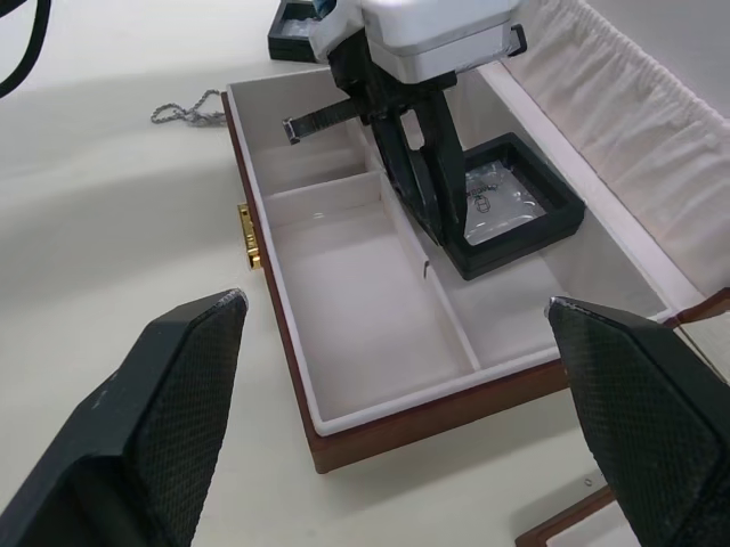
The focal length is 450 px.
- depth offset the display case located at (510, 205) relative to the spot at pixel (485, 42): 106 millimetres
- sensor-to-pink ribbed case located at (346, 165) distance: No pink ribbed case in this image
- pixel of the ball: Not visible
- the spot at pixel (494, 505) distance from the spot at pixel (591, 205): 153 millimetres
